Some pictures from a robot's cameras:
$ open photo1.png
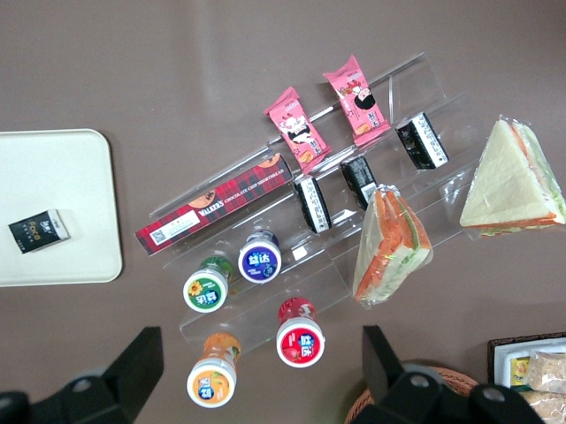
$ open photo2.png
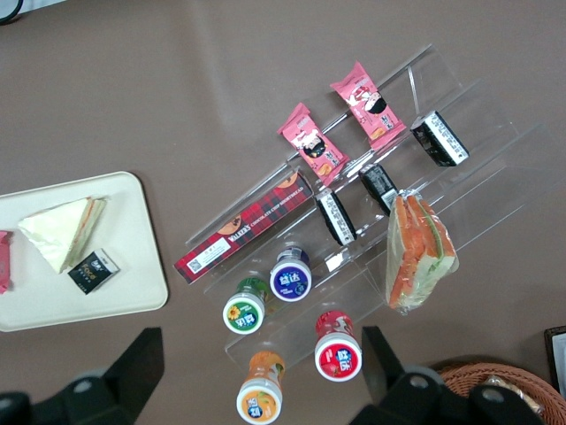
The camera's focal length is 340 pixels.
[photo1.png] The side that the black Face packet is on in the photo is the left.
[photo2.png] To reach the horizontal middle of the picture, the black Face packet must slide right.
